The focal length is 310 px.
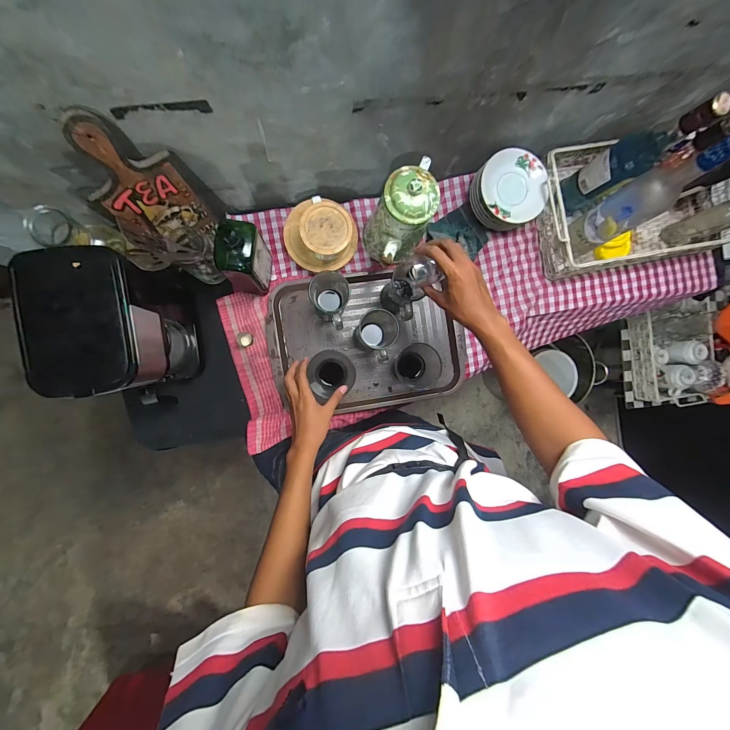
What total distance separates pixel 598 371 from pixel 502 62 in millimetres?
1180

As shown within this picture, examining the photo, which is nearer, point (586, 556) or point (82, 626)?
point (586, 556)

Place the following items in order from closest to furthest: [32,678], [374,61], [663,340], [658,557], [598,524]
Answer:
1. [658,557]
2. [598,524]
3. [374,61]
4. [663,340]
5. [32,678]

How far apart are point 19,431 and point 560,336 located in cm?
214.7

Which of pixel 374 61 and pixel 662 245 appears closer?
pixel 374 61

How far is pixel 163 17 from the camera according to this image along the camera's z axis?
318 millimetres

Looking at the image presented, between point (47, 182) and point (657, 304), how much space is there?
1311 millimetres

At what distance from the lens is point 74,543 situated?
4.265ft

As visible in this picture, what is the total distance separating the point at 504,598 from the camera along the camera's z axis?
185mm

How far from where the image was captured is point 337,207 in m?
0.60

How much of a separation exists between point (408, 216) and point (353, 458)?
41.6cm

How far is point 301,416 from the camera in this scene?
52.0cm

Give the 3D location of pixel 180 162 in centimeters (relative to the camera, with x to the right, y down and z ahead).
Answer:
(-31.4, -34.5, 52.5)

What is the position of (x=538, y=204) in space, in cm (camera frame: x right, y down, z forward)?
(36.4, -33.8, 65.0)

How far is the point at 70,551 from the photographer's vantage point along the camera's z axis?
1280 millimetres

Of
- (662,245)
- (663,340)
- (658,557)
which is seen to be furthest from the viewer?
(663,340)

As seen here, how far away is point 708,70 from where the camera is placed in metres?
0.54

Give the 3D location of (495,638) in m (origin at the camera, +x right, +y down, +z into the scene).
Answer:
(0.069, 0.146, 0.164)

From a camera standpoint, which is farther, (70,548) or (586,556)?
(70,548)

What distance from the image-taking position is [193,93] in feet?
1.34

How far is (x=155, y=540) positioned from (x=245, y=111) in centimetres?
162.7

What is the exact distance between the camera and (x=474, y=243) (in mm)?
704

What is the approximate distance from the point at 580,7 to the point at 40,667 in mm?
2449
